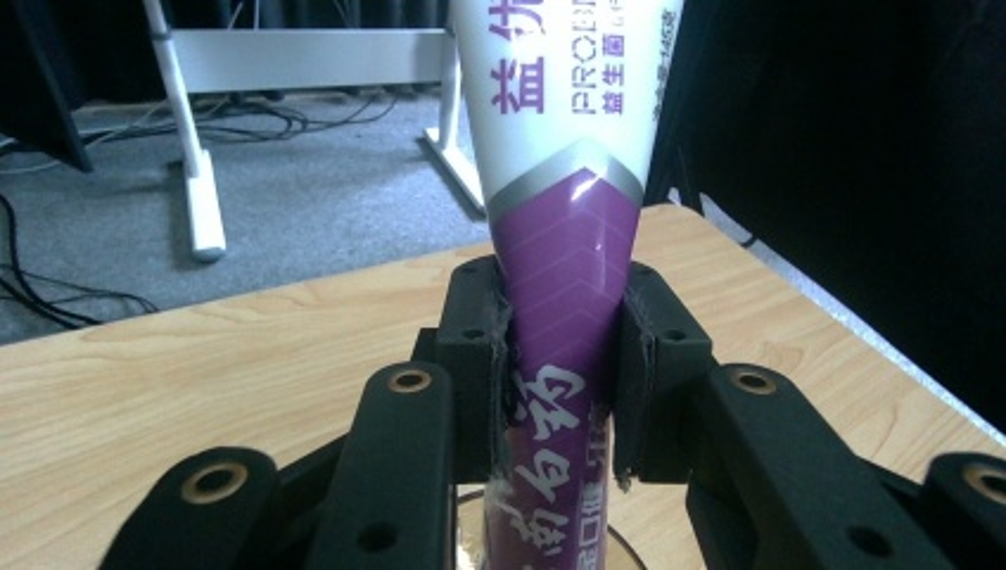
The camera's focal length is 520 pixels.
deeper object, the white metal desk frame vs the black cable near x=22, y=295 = the white metal desk frame
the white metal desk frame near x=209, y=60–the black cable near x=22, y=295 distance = 692 millimeters
